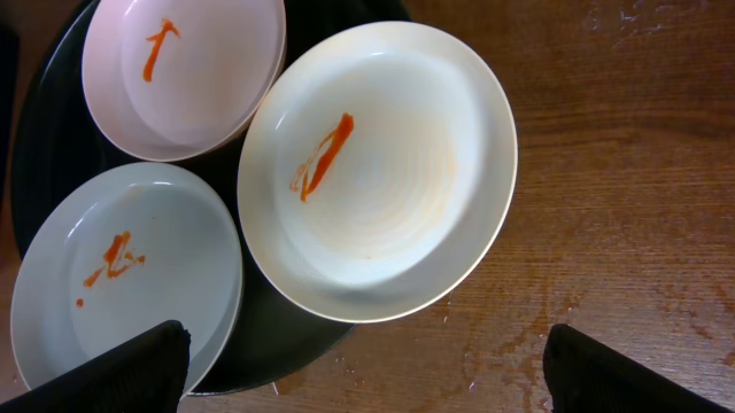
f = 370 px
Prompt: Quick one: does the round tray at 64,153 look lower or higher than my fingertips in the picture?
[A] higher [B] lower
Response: A

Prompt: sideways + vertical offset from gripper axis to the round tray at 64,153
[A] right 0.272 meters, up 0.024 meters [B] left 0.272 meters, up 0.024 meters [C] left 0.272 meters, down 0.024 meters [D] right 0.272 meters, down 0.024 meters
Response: C

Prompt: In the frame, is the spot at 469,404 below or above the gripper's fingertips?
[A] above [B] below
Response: B

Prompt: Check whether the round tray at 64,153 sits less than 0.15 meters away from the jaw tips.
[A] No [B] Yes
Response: A

